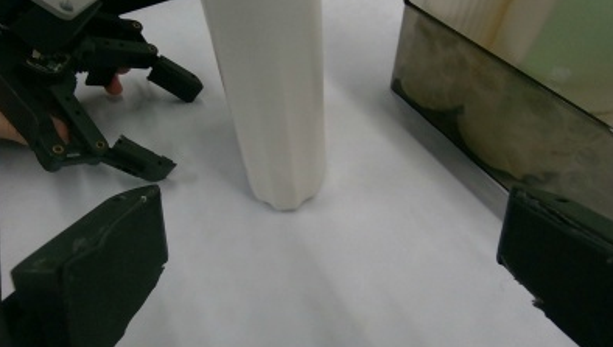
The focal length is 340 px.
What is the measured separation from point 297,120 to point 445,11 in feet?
0.402

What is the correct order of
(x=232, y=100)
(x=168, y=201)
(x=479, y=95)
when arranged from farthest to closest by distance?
(x=168, y=201) > (x=479, y=95) > (x=232, y=100)

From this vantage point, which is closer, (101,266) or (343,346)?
(101,266)

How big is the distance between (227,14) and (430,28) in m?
0.148

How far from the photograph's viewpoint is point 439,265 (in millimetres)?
198

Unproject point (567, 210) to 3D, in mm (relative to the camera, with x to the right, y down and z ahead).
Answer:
(54, 8, 70)

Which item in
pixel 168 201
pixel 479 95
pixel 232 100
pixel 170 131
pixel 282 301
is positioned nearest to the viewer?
pixel 232 100

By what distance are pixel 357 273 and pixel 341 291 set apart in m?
0.014

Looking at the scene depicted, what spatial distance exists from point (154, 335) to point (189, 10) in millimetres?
346

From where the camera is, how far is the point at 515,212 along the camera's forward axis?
78 millimetres

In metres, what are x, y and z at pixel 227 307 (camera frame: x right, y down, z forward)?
(-0.044, 0.075, 0.189)

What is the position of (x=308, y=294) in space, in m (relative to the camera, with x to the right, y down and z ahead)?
(0.001, 0.069, 0.191)

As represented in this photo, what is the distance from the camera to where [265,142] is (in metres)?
0.178

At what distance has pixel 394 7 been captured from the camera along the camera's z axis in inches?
14.51

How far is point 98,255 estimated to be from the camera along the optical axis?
0.198 ft

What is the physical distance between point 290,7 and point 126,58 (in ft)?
0.586

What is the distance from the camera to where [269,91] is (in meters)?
0.153

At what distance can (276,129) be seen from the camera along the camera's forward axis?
0.558 ft

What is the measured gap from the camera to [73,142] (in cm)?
20.1

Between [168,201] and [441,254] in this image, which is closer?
[441,254]

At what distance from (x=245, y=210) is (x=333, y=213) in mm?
59

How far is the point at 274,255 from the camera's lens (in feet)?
0.676

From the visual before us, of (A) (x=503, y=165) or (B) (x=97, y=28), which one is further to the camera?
(B) (x=97, y=28)
